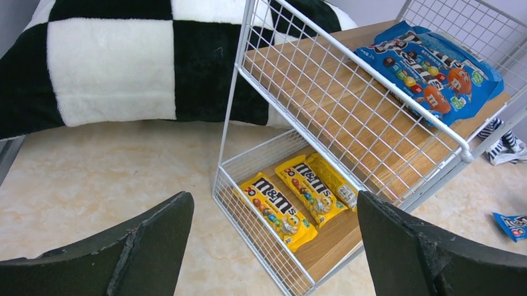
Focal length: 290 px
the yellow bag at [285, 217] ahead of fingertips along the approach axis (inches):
5
